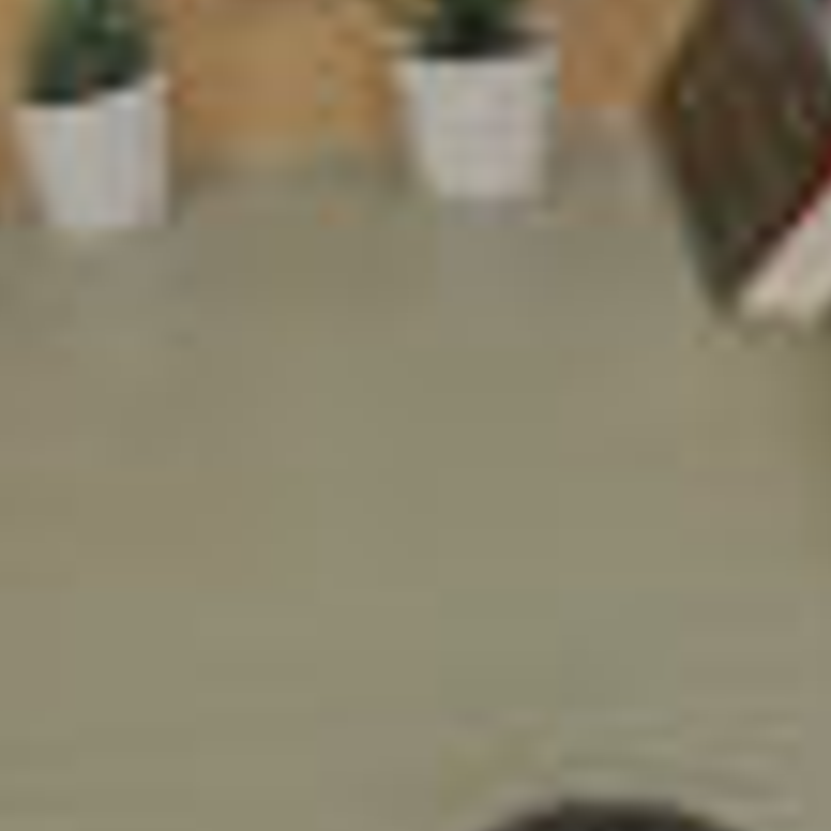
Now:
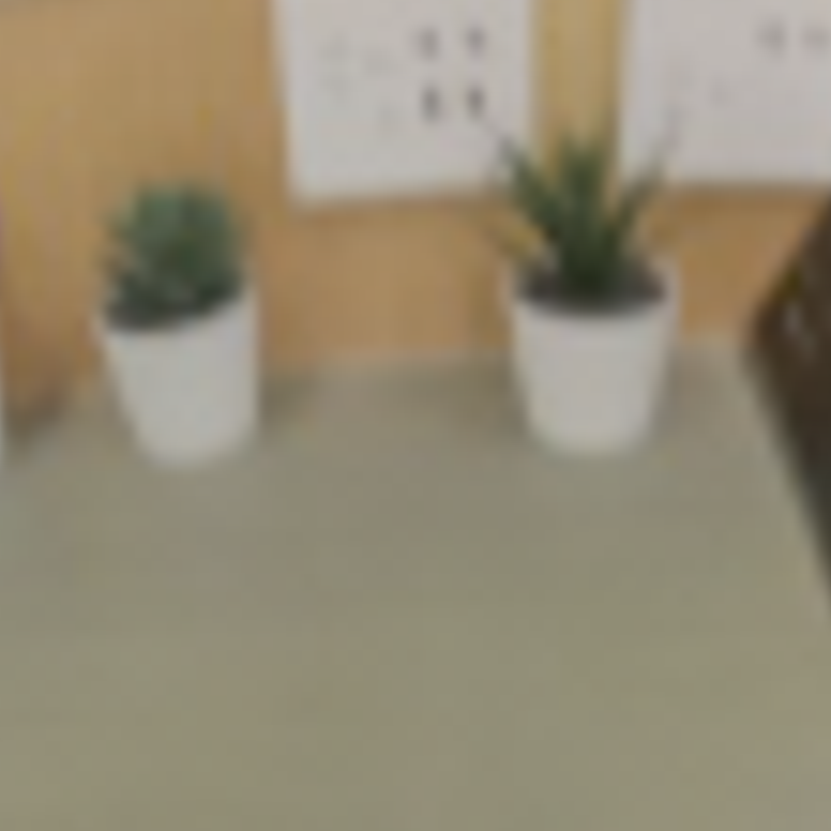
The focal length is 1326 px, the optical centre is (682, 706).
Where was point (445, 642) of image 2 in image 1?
[316, 348]
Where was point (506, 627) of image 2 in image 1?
[377, 334]
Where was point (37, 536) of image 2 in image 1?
out of view
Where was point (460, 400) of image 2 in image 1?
[362, 175]
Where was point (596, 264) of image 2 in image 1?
[482, 18]
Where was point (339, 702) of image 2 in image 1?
[205, 399]
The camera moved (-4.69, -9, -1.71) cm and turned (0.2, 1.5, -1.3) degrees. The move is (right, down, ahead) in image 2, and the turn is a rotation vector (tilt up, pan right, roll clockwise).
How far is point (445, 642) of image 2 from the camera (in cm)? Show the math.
Same point in image 1: (316, 348)
Lens distortion: too large to triangulate
Depth ≈ 39.2 cm
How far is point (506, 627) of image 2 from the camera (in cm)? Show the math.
Same point in image 1: (377, 334)
Lens distortion: too large to triangulate
Depth ≈ 39.9 cm
